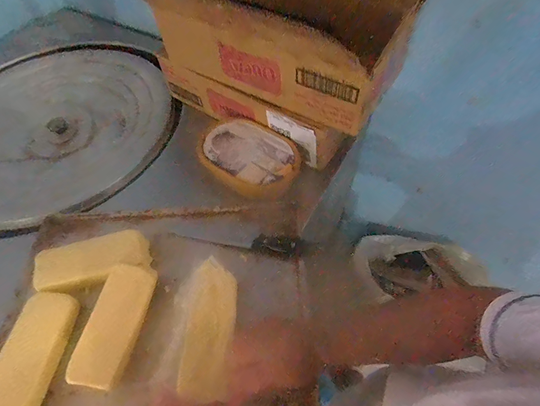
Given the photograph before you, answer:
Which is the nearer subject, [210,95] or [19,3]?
[210,95]

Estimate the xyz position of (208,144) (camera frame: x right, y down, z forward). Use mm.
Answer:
(-110, -104, 556)

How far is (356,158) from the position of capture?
0.445 meters

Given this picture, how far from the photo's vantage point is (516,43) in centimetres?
19.6

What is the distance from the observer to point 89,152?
2.237ft

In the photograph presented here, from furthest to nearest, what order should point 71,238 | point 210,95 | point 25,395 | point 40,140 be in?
point 40,140 → point 210,95 → point 71,238 → point 25,395

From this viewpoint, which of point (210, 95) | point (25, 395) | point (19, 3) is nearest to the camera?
point (25, 395)

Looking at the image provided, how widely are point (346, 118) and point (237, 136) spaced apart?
199 millimetres

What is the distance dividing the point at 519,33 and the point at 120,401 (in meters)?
0.547

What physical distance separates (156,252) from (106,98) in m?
0.441

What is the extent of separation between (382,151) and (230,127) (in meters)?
0.285

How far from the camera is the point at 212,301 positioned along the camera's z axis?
0.441 meters

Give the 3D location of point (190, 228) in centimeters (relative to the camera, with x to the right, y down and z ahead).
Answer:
(-13.6, 4.4, 53.3)

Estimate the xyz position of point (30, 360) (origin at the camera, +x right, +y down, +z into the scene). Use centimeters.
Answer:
(-31.2, 20.5, 40.8)

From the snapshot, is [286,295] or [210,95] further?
[210,95]

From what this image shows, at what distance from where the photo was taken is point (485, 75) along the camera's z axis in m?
0.244

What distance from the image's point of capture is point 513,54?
20.6cm

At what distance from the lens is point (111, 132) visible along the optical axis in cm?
70.3

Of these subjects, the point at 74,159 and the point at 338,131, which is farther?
the point at 74,159

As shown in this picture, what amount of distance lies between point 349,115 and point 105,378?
482 millimetres

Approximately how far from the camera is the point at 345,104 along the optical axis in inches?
17.85

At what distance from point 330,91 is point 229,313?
0.349m

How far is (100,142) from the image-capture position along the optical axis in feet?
2.274
